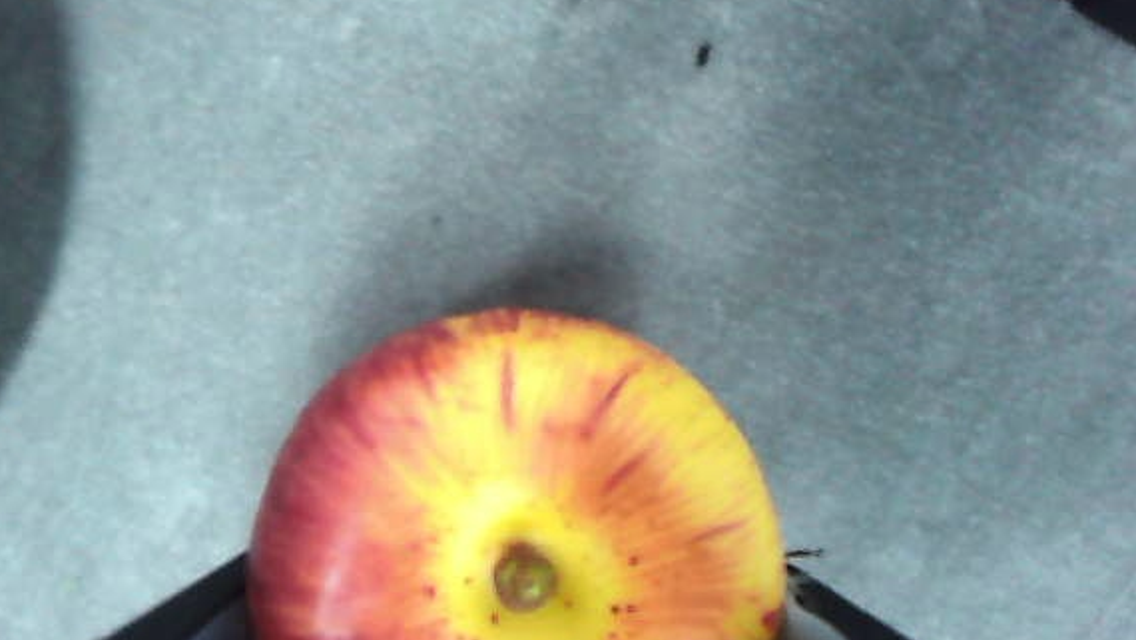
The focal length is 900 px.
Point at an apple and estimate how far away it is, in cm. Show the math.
Position in the image: (515, 565)
Edges: (249, 594), (781, 552)
Span in the image = √((781 − 249)² + (594 − 552)²) = 534 px
Real span ≈ 6.3 cm
Distance from the camera = focal length × real span ÷ span in the image = 900 × 6.3 ÷ 534 = 10.6 cm
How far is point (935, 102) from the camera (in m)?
0.166
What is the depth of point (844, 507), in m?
0.172
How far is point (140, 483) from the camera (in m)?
0.162
